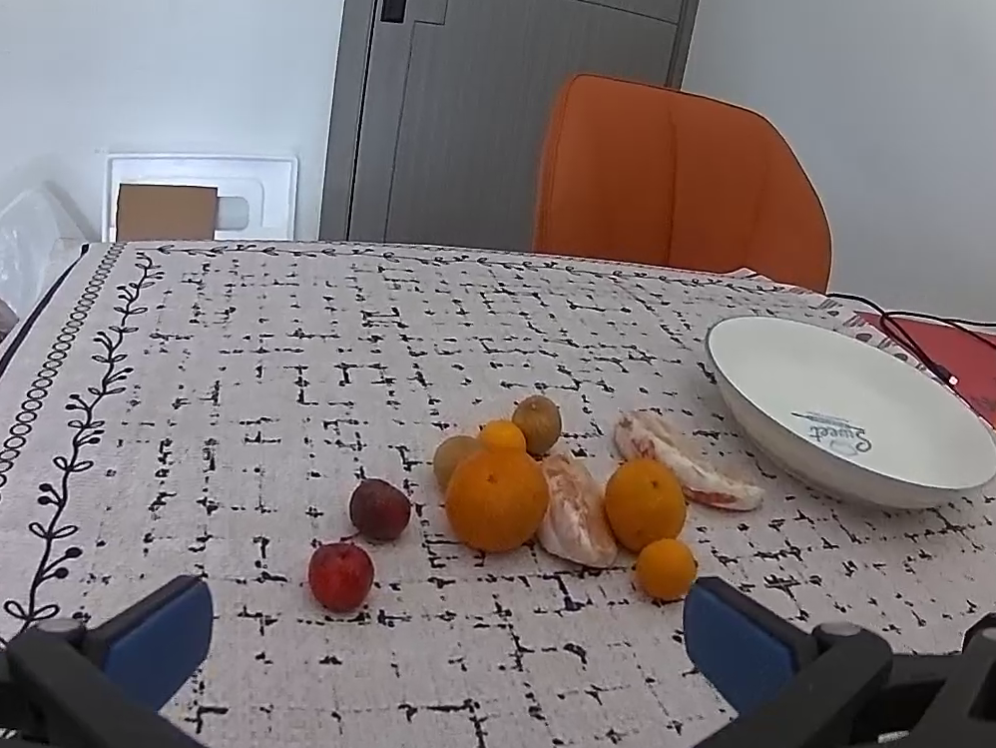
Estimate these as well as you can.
Input: If you swept your gaze across the photo from one side edge to the other, which edge, right or left, should you start from to reach the round white ceramic plate seen at (843,413) as late as possible?
[A] left [B] right
Output: [A]
Input: Which way, left or right in the image, would the dark red fruit seen at (338,567) be shoved if the large orange seen at (499,486) were pushed straight into it?
[A] right [B] left
Output: [B]
Input: After turning this image a quarter turn counterclockwise, is the small orange seen at (644,499) below or above the dark red fruit seen at (338,567)?
[A] above [B] below
Output: [A]
